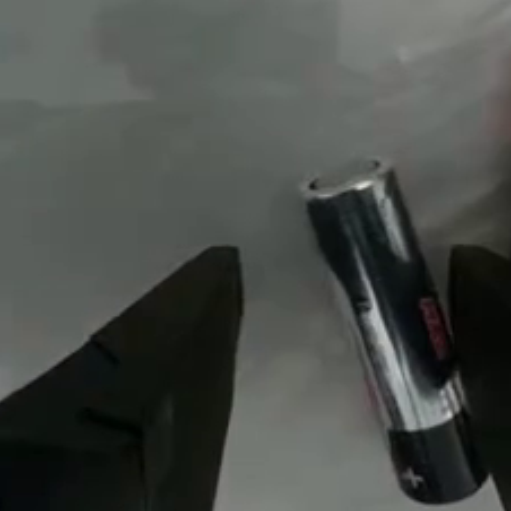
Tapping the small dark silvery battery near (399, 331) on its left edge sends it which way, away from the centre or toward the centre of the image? Away from the centre.
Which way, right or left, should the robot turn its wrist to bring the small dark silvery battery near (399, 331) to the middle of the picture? Right.
